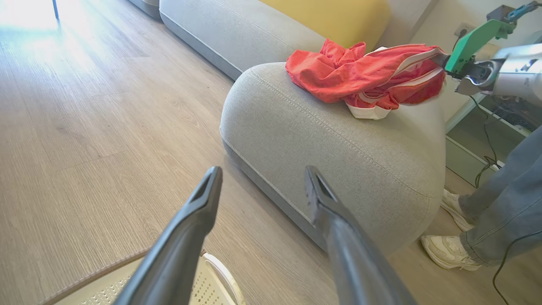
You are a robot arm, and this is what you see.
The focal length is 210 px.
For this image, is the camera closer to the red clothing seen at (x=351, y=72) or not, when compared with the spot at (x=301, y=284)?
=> Yes
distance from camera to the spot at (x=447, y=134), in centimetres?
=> Roughly 131.1 cm
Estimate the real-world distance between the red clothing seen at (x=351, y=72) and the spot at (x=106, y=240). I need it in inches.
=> Roughly 25.5 in
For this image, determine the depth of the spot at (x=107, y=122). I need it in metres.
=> Roughly 0.676 m
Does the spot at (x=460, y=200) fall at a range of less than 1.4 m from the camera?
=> Yes
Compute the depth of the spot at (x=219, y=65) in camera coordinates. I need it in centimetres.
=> Roughly 115.1 cm
